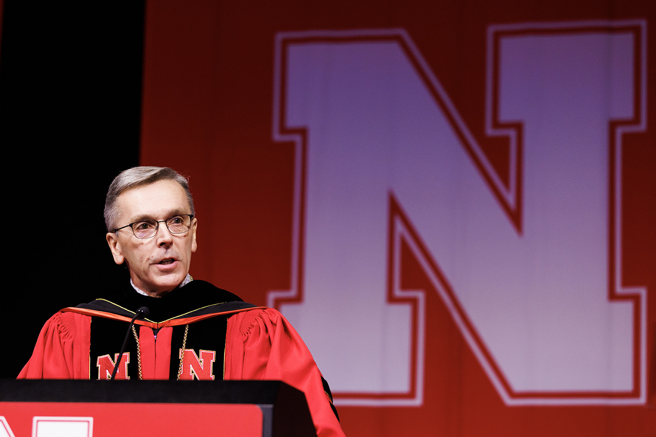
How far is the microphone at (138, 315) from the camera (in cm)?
758.0
